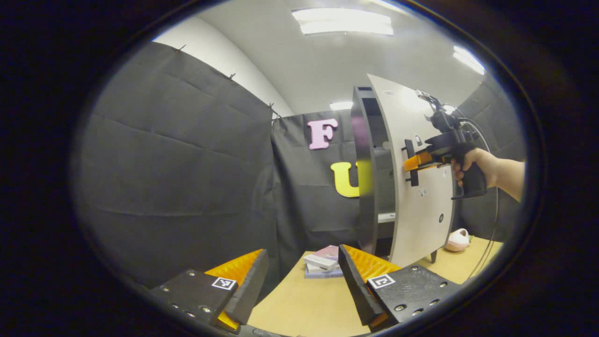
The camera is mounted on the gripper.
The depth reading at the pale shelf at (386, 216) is 20.2 in.
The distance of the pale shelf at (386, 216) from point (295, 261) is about 36.4 in.
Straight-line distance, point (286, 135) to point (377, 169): 37.1 in.
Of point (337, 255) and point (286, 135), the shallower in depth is point (337, 255).
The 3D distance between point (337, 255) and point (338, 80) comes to 113.8 in.
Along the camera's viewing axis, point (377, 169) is 30.4 in out.
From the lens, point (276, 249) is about 42.5 in away.
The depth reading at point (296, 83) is 93.9 in.
